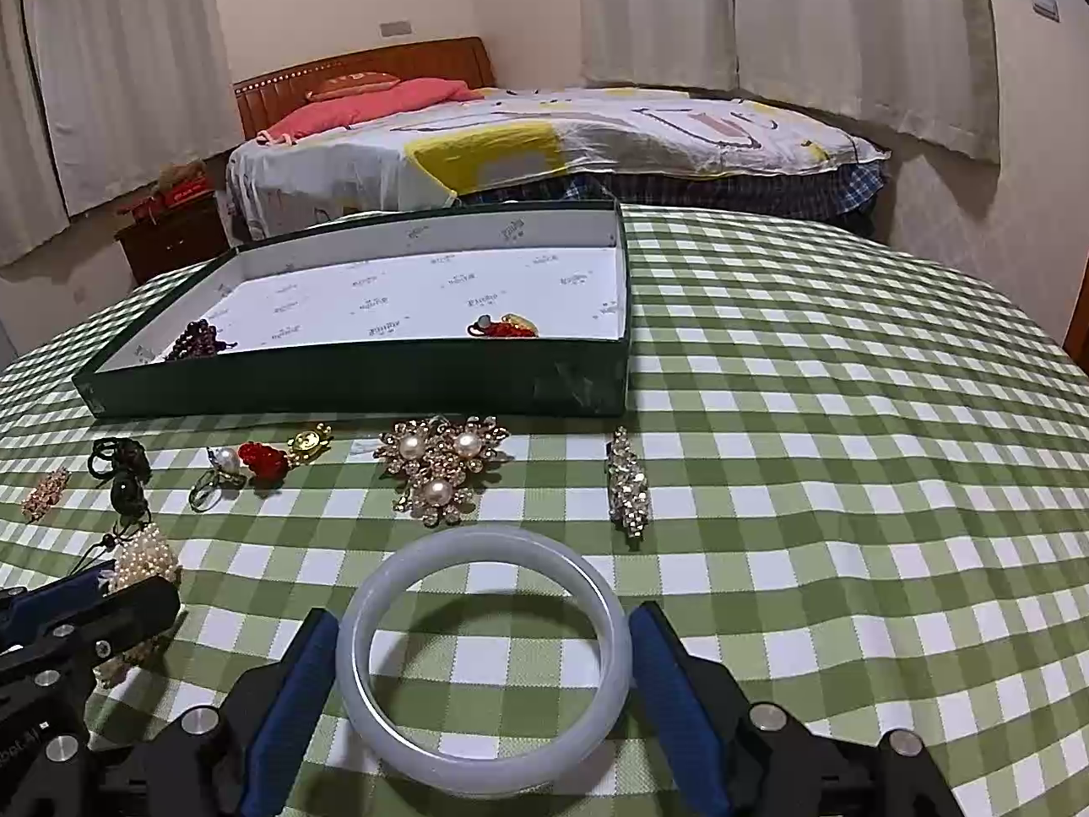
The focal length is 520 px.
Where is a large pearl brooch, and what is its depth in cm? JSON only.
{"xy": [442, 461], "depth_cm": 17.9}
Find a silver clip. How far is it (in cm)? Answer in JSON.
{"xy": [627, 486], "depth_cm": 16.4}
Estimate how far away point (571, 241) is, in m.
0.338
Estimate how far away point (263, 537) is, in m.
0.178
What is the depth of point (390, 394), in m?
0.214
